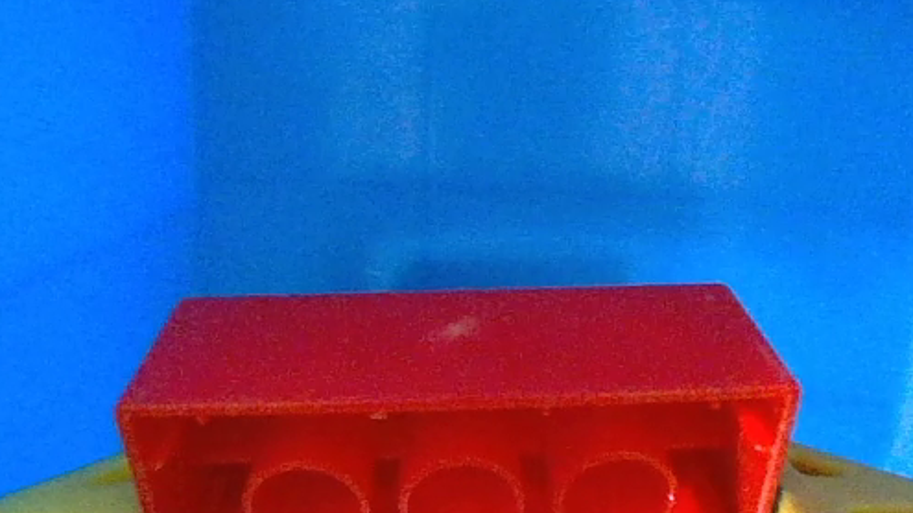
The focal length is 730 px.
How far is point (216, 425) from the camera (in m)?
0.072
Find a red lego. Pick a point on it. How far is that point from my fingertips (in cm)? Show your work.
Where the fingertips would meet: at (465, 480), depth ≈ 9.3 cm
Red lego: at (445, 454), depth ≈ 7.1 cm
Forward = object depth - fingertip depth = 7.1 - 9.3 = -2.2 cm
Right of the fingertips ≈ -0.2 cm
Down from the fingertips ≈ -1.1 cm
Straight-line distance = √(forward² + right² + down²) = √((-2.2)² + (-0.2)² + (-1.1)²) = 2.5 cm
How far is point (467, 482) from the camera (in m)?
0.075
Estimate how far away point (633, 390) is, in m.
0.068
